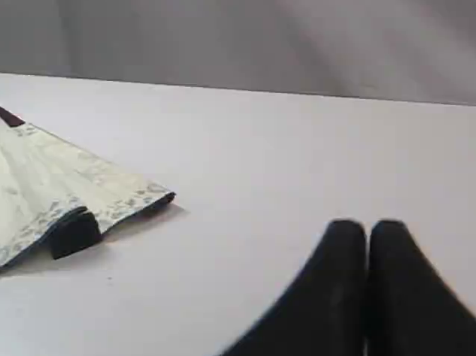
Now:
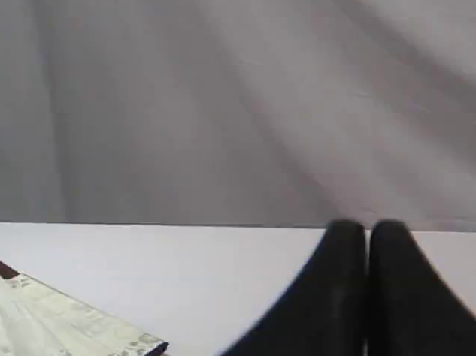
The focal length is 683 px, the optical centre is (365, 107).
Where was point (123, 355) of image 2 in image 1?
[131, 202]
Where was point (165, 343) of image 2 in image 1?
[172, 193]
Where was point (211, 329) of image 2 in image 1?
[217, 183]
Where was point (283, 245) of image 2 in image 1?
[290, 108]
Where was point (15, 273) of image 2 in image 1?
[21, 121]
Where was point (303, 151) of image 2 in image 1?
[309, 24]
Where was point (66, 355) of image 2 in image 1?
[73, 199]
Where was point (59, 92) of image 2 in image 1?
out of view
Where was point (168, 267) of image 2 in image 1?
[173, 123]
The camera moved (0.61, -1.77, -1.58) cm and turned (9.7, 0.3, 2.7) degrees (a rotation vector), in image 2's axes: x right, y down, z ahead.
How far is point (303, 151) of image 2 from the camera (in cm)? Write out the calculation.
Same point in image 1: (309, 24)
Lens distortion: small
With the camera's turn undone = (309, 24) rotated by (-9.7, -0.3, -2.7) degrees = (305, 143)
Parallax in y = 143 - 151 = -8 px, too small to triangulate
Depth ≈ 151.4 cm
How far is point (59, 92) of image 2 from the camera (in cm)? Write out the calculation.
Same point in image 1: out of view, so can't triangulate
Depth ≈ 143.2 cm
